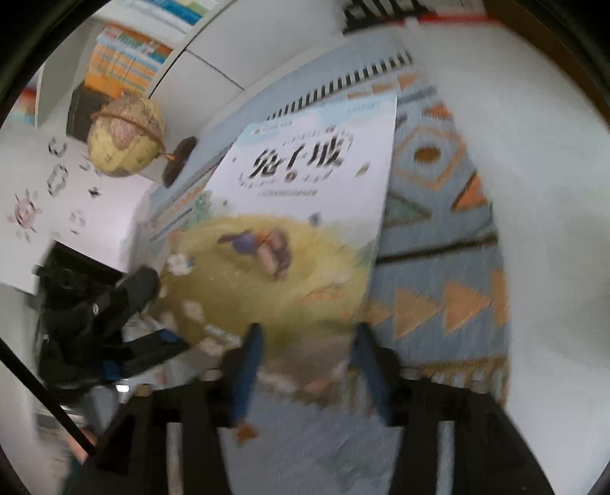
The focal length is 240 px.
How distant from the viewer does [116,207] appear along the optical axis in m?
1.324

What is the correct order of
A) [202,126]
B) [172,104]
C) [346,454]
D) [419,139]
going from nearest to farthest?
[346,454] < [419,139] < [172,104] < [202,126]

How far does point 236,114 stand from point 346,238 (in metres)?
0.356

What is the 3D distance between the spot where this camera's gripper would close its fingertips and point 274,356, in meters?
0.029

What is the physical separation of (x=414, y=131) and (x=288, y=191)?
0.103 metres

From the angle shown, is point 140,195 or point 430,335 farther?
point 140,195

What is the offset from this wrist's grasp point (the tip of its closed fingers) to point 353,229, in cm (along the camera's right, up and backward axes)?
(2.7, 6.1, -1.1)

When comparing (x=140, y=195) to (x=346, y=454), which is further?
(x=140, y=195)

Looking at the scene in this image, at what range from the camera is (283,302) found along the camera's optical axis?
0.133m

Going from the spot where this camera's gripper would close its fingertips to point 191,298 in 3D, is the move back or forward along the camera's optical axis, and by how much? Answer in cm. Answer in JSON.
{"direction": "forward", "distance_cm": 3.0}

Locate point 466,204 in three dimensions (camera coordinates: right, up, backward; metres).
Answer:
(0.086, 0.035, -0.103)

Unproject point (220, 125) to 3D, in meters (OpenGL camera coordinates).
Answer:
(-0.165, 0.272, -0.364)

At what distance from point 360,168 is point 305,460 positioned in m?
0.205

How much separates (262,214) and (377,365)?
0.455 feet

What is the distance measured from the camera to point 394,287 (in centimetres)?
12.0

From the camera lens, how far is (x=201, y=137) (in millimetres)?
426

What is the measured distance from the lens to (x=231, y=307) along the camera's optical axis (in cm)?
15.2

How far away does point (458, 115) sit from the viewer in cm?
11.1

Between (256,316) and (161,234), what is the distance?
36.3 centimetres

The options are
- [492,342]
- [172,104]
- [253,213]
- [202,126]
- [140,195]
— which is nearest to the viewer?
[492,342]

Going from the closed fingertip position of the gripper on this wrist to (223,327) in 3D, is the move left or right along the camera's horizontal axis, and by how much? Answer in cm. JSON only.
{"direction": "left", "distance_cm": 5.8}

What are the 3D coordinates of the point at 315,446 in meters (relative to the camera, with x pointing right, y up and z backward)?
(0.005, -0.114, -0.120)

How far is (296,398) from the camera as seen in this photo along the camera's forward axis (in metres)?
0.138

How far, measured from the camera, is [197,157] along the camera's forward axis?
382mm

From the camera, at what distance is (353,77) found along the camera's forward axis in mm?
183

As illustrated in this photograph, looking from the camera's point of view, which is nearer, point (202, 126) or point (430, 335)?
point (430, 335)

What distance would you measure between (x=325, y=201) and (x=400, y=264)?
6.3 cm
